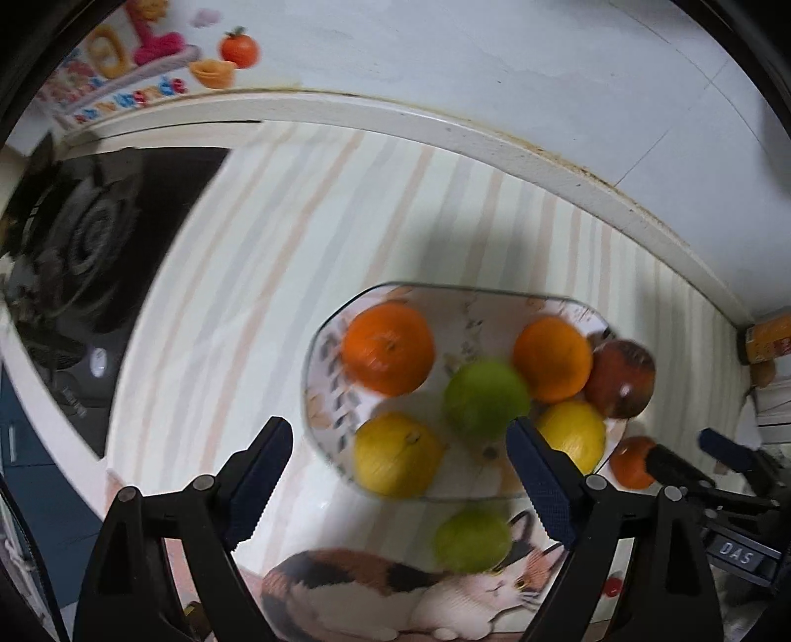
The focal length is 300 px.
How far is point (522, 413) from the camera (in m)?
0.184
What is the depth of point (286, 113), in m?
0.275
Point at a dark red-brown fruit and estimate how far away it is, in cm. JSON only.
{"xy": [621, 378], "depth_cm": 17.3}
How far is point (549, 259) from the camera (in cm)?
26.5
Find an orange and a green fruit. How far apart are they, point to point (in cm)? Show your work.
Orange: at (631, 462), depth: about 18.9 cm
Green fruit: at (487, 398), depth: about 17.9 cm
Gap across the image: about 16.5 cm
Depth gap = 18.9 - 17.9 = 1.0 cm
Distance = sqrt(gap across the image^2 + depth gap^2) = sqrt(16.5^2 + 1.0^2) = 16.5 cm
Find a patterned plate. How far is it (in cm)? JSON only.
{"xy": [322, 390], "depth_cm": 21.0}
